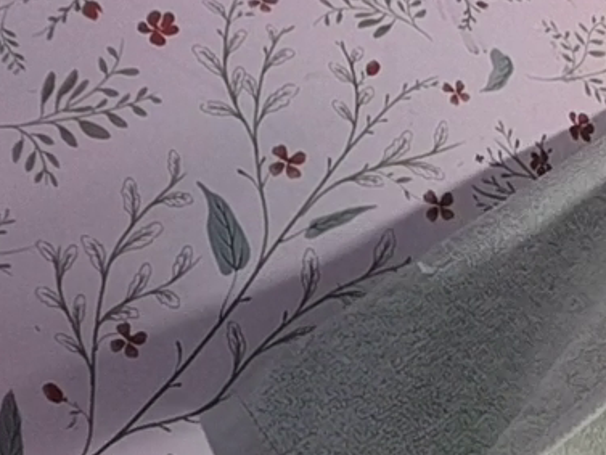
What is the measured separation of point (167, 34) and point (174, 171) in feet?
0.197

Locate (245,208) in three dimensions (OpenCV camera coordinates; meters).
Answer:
(-0.021, -0.007, 0.199)

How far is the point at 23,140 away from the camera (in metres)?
0.191

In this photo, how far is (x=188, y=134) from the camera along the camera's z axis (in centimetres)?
20.2

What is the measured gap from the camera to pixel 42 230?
18.4cm

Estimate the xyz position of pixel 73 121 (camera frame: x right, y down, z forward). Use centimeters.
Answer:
(-8.8, -4.1, 19.6)

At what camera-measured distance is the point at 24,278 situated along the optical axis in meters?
0.179

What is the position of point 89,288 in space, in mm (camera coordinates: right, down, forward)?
(-75, 20, 182)

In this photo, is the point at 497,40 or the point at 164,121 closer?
the point at 164,121

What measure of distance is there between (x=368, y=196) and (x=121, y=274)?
0.315ft

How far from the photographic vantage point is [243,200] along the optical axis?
0.656 ft

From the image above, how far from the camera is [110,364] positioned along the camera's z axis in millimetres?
177

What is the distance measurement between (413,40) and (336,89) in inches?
1.82

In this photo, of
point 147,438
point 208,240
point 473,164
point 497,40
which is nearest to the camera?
point 147,438

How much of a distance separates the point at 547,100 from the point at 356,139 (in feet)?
0.331

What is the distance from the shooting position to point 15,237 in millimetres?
182

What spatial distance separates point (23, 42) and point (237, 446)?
0.587 ft

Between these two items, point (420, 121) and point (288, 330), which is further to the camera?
point (420, 121)

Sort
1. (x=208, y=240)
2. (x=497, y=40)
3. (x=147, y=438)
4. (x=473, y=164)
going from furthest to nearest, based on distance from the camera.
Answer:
(x=497, y=40)
(x=473, y=164)
(x=208, y=240)
(x=147, y=438)

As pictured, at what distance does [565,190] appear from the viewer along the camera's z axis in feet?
0.703

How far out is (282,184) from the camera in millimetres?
204

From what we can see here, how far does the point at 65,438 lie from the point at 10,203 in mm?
86
